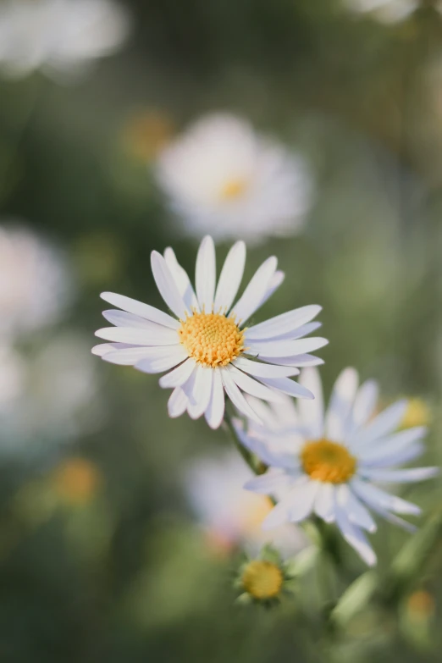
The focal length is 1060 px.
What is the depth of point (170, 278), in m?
0.187
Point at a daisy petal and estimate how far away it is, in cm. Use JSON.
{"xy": [140, 335], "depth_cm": 17.7}
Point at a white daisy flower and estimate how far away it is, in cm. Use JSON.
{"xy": [212, 336], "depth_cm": 18.5}
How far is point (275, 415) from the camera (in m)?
0.212
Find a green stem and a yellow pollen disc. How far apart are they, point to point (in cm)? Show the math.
Green stem: at (241, 445), depth ≈ 18.6 cm
Yellow pollen disc: at (212, 339), depth ≈ 18.5 cm
Offset in the image plane ≈ 1.9 cm
Depth offset = 18.6 − 18.5 = 0.1 cm
Straight-line distance = √(offset in the image plane² + depth offset²) = √(1.9² + 0.1²) = 1.9 cm
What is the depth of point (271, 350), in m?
0.182
